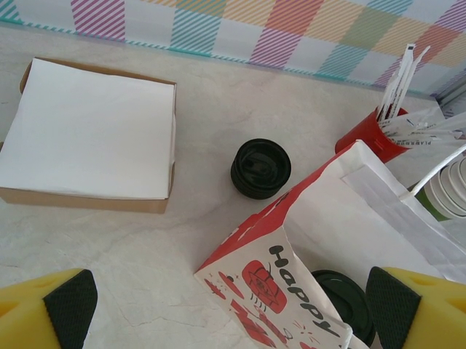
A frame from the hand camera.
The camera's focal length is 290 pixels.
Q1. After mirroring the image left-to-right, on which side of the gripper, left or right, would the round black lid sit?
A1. left

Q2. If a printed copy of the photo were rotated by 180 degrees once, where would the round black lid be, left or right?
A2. left

